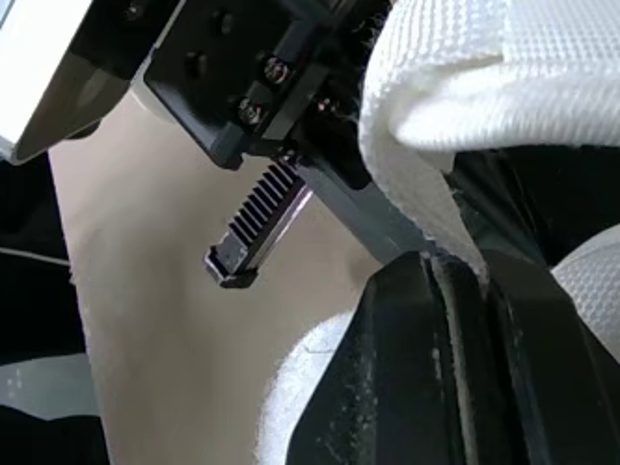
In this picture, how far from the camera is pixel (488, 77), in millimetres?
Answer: I'd say 62 millimetres.
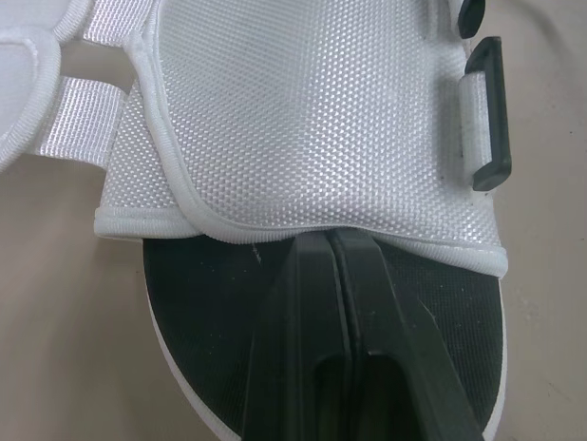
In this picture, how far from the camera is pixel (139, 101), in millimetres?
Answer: I'd say 109 millimetres.
